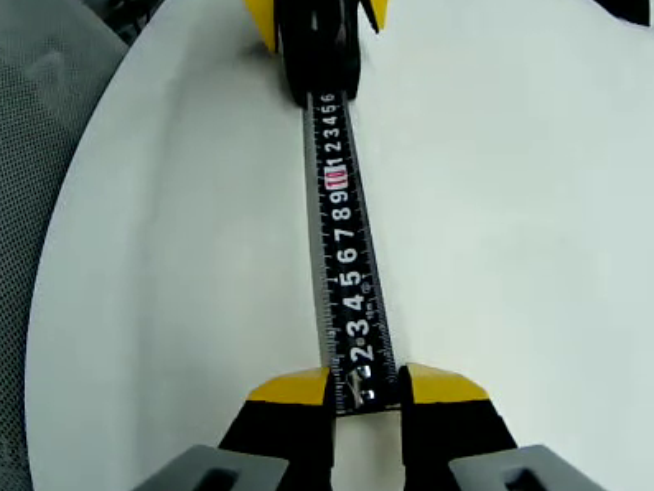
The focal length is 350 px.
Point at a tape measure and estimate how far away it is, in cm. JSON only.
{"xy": [356, 343], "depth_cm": 12.1}
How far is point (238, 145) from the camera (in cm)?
19.1
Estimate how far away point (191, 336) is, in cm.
13.3
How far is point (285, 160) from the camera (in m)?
0.18
